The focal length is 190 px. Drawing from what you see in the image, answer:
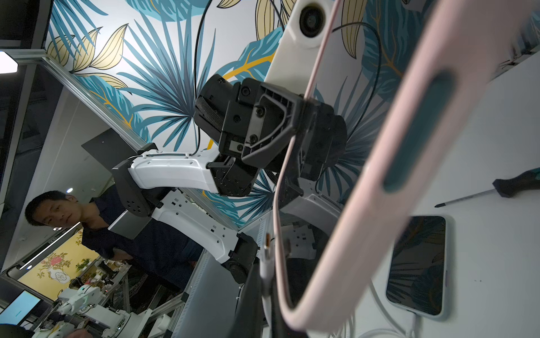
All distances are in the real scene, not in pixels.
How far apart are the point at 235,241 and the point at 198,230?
0.304ft

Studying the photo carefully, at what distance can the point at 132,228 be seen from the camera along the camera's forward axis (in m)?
0.91

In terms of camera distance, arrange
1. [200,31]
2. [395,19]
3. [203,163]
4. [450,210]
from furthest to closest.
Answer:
[200,31]
[395,19]
[450,210]
[203,163]

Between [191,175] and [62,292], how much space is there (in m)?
0.95

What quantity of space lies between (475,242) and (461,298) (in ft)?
0.26

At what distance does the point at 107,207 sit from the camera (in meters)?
1.05

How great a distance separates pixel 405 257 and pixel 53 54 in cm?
110.6

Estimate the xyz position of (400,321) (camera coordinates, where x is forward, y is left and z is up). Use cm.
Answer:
(27.4, -19.5, -20.9)

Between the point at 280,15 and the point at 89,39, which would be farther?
the point at 89,39

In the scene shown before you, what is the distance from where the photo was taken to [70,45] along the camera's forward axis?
1.995 ft

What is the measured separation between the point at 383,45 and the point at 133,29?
2.298 feet

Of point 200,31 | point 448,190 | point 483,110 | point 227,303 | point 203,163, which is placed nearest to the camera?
point 203,163

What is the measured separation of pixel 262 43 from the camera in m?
0.53

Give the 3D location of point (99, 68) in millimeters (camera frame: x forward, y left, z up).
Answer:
(631, 553, 303)

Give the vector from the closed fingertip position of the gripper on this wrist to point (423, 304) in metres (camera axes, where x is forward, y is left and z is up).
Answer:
(0.165, -0.218, -0.126)

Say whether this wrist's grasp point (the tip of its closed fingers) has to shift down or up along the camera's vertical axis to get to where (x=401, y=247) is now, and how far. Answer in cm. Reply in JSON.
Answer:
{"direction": "down", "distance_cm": 8.1}

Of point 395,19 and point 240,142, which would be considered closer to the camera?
point 240,142

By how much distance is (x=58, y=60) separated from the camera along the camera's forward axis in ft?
2.09

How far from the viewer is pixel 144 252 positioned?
1097 millimetres

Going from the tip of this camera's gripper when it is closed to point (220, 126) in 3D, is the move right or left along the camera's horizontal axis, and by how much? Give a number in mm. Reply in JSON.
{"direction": "left", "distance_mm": 49}

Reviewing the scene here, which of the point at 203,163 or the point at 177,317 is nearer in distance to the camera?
the point at 203,163

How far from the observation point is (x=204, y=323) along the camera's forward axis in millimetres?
603

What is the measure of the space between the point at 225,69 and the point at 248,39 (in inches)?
4.11

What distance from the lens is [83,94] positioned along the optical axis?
663 mm

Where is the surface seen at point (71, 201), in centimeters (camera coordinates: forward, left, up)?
(99.1, 101.7, -17.4)

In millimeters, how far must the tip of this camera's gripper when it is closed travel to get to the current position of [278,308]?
29

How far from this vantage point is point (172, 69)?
1.960 feet
